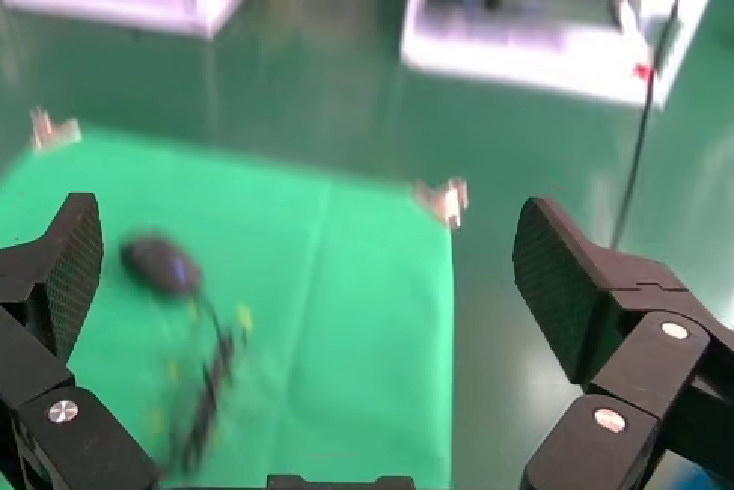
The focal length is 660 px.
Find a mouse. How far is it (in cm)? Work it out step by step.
Pixel: (157, 261)
Edges: (126, 240), (198, 290)
Size in pixels = sqrt((198 - 126)^2 + (290 - 240)^2) = 88 px
True size: about 9.4 cm
Depth = focal length * true size / size in pixels = 660 * 9.4 / 88 = 70.5 cm
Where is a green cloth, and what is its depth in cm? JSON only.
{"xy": [317, 249], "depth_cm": 73.1}
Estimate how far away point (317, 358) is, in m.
0.626
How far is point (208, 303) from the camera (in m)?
0.667
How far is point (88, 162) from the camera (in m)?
0.825
